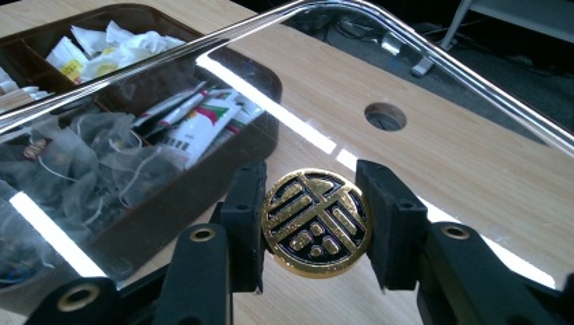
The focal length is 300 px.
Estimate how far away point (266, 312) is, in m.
0.205
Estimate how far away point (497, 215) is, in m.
0.270
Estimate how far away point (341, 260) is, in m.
0.079
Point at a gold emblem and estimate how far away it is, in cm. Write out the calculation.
Pixel: (316, 220)
Edge pixels: (316, 169), (316, 276)
Apparent size = 276 - 169 = 107 px
Actual size ≈ 3.2 cm
Distance from the camera = focal length * actual size / apparent size = 300 * 3.2 / 107 = 9.0 cm
